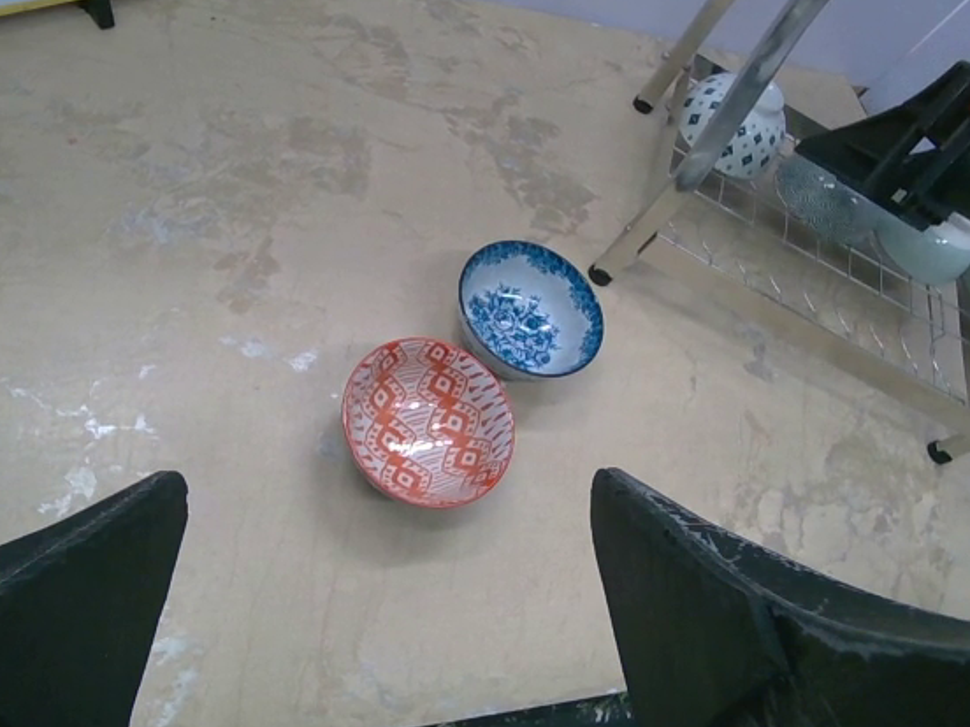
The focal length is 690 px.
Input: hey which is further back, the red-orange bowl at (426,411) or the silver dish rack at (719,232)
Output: The silver dish rack.
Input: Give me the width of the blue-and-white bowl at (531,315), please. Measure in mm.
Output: Around 109mm.
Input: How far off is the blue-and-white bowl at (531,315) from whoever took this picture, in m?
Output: Around 0.564m.
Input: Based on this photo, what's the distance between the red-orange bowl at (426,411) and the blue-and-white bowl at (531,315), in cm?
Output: Around 13.4cm.
